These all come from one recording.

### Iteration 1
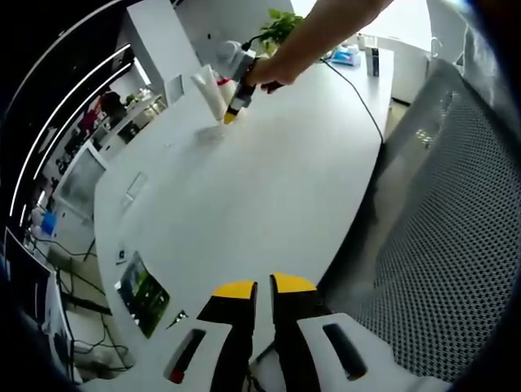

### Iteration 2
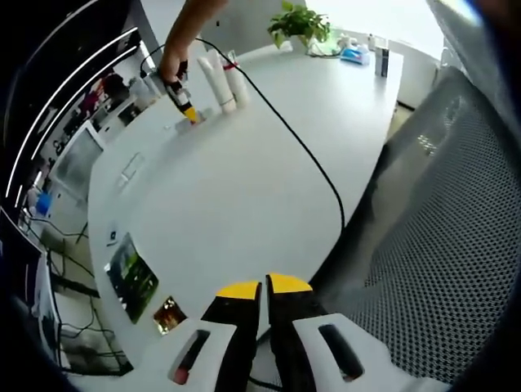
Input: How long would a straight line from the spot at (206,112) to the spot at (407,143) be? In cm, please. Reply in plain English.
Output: About 52.4 cm, straight-line.
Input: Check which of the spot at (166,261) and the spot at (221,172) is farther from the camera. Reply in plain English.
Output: The spot at (221,172) is further.
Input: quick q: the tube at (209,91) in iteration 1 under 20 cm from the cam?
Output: no
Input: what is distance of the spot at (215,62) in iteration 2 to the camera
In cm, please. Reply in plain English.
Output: Close to 31.6 cm.
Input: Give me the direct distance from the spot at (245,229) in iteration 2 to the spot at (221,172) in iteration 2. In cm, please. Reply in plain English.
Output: About 12.2 cm apart.
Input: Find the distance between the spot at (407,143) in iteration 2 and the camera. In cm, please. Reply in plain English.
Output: Close to 20.0 cm.
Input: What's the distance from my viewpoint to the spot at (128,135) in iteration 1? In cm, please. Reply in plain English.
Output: Depth: 277.8 cm.
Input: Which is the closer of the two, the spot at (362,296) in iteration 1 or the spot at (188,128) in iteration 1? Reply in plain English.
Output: The nearer one is the spot at (362,296) in iteration 1.
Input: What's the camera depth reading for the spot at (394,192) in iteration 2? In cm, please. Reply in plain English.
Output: That's 20.2 cm.
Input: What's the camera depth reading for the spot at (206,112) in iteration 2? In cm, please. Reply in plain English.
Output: 47.5 cm or so.
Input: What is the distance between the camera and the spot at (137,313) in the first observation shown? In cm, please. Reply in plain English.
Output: The spot at (137,313) in the first observation shown sits about 20.5 cm away.
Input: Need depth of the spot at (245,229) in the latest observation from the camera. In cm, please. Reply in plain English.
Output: I'd estimate 23.5 cm.
